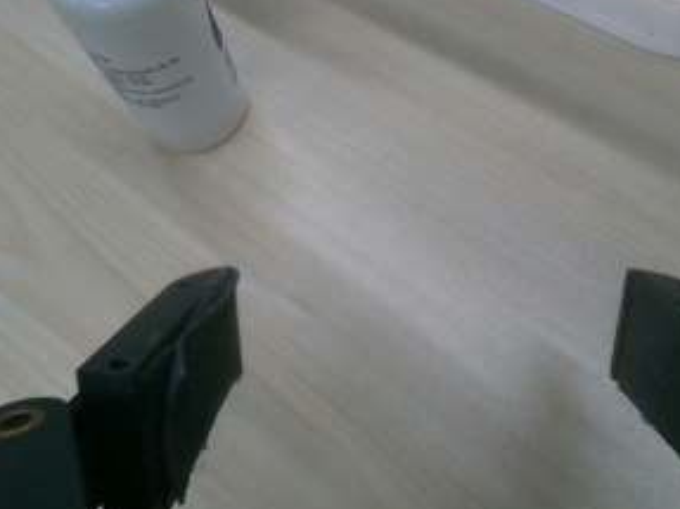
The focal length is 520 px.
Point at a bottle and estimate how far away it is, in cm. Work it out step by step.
Position in the image: (152, 55)
Edge pixels: (107, 79), (208, 5)
Size in the image = sqrt((208 - 107)^2 + (79 - 5)^2) = 125 px
Real size: about 2.9 cm
Distance from the camera = focal length * real size / size in the image = 520 * 2.9 / 125 = 12.1 cm
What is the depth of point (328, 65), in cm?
15.6
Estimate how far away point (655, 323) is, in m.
0.081
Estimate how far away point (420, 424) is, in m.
0.116
